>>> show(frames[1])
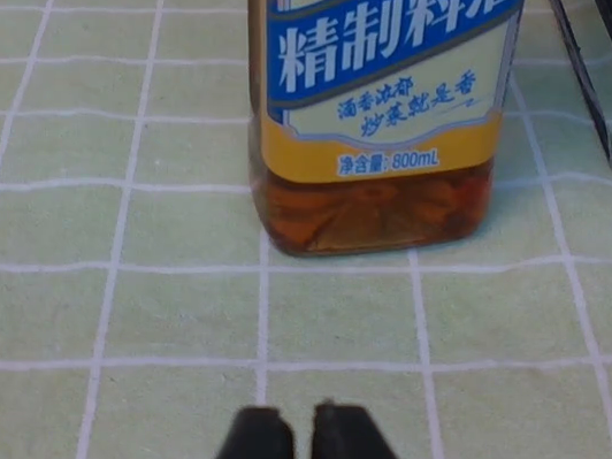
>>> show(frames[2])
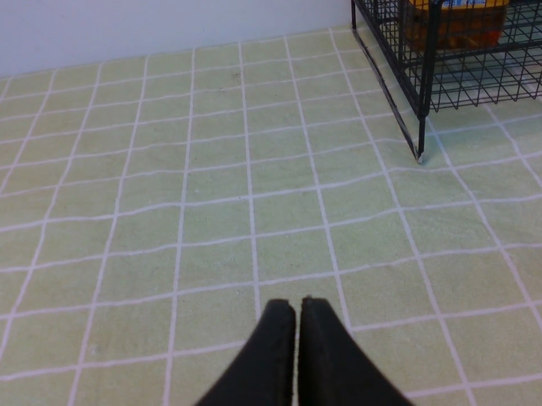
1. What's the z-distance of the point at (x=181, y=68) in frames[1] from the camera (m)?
0.408
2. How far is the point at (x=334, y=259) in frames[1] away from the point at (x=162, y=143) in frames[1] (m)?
0.085
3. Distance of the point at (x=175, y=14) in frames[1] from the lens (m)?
0.439
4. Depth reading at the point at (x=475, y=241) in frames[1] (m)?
0.338
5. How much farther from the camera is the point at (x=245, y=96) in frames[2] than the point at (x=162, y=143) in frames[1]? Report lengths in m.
0.086
